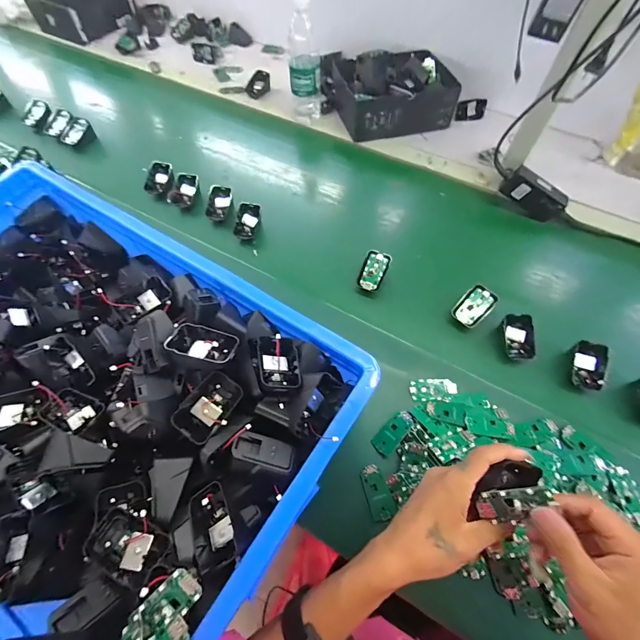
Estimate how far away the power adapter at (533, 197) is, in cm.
62.2
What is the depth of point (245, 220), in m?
0.614
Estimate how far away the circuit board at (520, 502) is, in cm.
29.4
